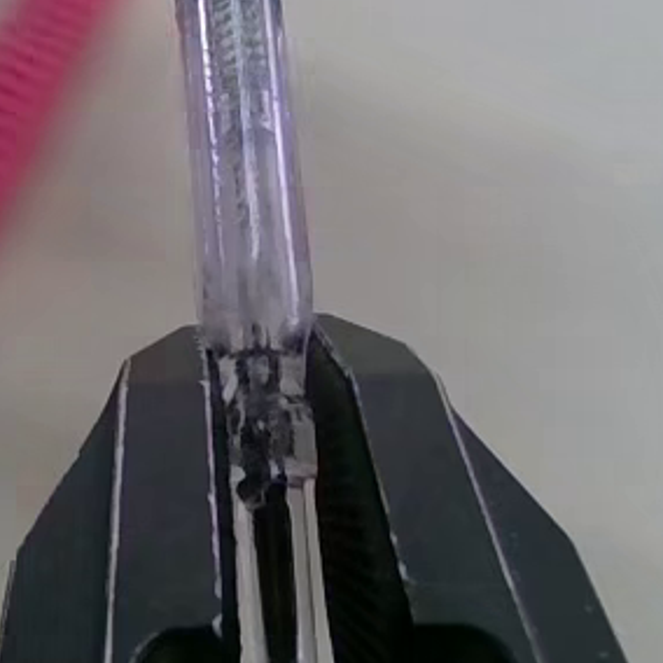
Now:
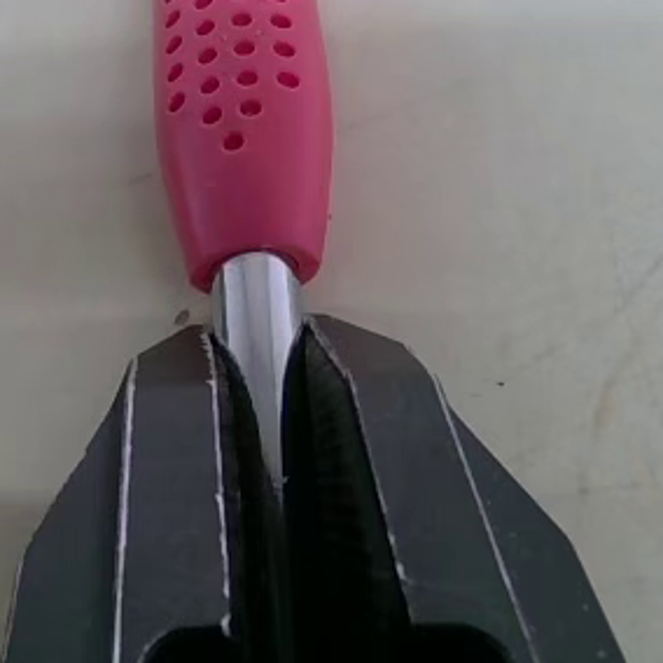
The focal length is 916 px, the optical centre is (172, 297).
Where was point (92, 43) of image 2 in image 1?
out of view
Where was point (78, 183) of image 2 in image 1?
out of view
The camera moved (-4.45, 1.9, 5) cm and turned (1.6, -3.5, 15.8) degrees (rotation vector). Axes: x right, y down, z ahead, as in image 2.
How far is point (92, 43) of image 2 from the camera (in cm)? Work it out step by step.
Match in image 1: out of view, so can't triangulate
Estimated depth ≈ 13.8 cm
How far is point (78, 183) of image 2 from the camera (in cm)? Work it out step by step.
Match in image 1: out of view, so can't triangulate
Estimated depth ≈ 12.3 cm
